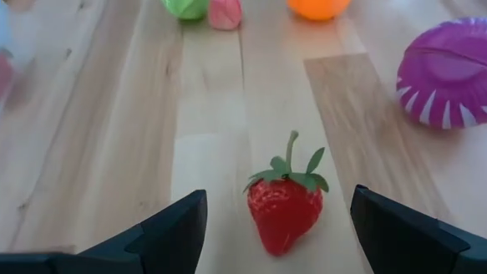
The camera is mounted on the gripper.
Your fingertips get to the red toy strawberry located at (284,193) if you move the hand 2 mm right, 5 mm up and 2 mm back.
